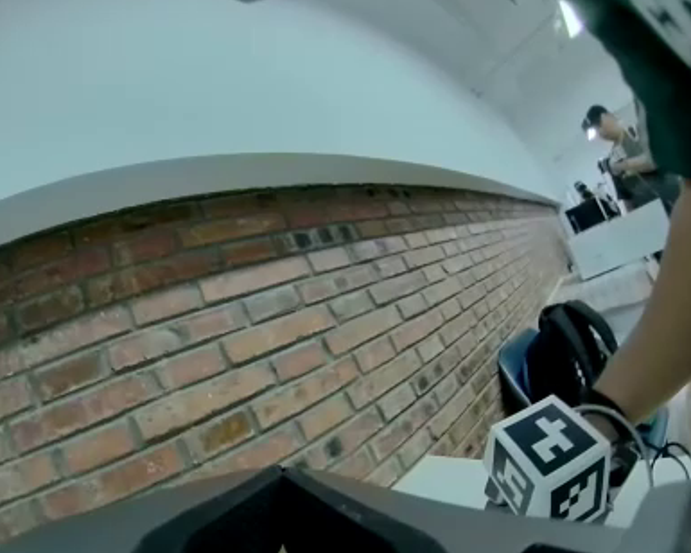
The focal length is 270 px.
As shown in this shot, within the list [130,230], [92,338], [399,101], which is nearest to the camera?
[92,338]

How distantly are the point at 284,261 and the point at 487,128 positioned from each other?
2.060m

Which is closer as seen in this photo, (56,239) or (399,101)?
(56,239)

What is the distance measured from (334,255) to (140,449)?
0.527 metres

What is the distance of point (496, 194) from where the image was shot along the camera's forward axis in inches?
63.91

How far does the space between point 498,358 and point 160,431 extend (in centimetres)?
99.0

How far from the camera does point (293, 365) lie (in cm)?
44.5

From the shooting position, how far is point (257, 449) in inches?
13.51

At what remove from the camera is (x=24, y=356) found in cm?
20.1

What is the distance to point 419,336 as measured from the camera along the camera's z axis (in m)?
0.674

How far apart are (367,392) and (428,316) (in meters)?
0.300

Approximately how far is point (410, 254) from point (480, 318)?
1.134 feet

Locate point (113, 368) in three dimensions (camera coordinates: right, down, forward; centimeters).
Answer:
(-32.4, 11.9, 27.5)

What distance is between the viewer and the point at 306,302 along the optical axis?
1.704ft

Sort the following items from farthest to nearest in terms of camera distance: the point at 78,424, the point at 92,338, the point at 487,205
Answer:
the point at 487,205, the point at 92,338, the point at 78,424

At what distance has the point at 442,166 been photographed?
2.917 feet

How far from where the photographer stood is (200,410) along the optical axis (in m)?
0.322

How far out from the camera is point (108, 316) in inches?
11.90

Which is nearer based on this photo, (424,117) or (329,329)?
(329,329)

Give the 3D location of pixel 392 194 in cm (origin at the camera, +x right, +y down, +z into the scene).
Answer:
(14.9, -25.6, 88.5)

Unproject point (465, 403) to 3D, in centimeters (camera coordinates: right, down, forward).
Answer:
(34.4, 32.5, 69.0)

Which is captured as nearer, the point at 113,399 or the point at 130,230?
the point at 113,399

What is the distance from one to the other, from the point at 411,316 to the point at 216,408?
50.9cm
